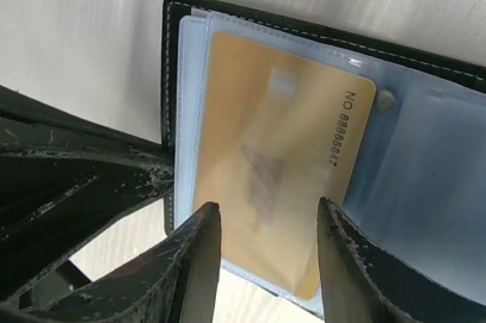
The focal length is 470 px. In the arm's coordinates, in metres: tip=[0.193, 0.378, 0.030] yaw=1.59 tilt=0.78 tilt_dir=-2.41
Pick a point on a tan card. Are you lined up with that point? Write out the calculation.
Tan card: at (276, 168)
Spot straight below the gripper: (288, 199)
Error right in the image ~ -0.004 m
Error up in the image ~ 0.011 m
Image right, in the arm's axes = (cos(yaw), sin(yaw)) = (cos(1.59), sin(1.59)) = (-0.019, 1.000)
Image up, in the arm's axes = (-sin(yaw), cos(yaw)) = (-1.000, -0.019)
Move = error right * image right + error up * image up = -0.004 * (-0.019, 1.000) + 0.011 * (-1.000, -0.019) = (-0.011, -0.004) m
New position = tip + move = (0.193, 0.378) + (-0.011, -0.004) = (0.182, 0.374) m
Length of the move = sqrt((-0.011)**2 + (-0.004)**2) = 0.012 m
Lined up (within 0.02 m)? 0.012 < 0.02, so yes
